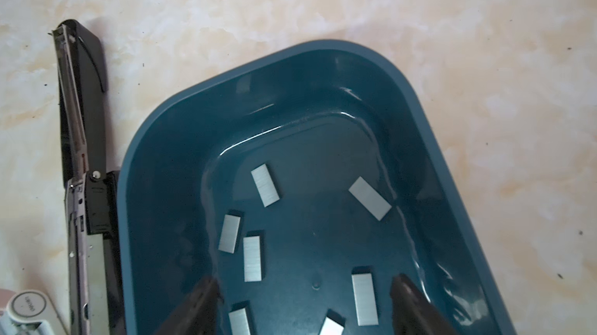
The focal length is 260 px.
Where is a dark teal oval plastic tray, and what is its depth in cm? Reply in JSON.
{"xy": [318, 112], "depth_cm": 19.1}
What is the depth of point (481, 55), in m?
0.184
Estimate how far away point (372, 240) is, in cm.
17.1
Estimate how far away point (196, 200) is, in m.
0.191
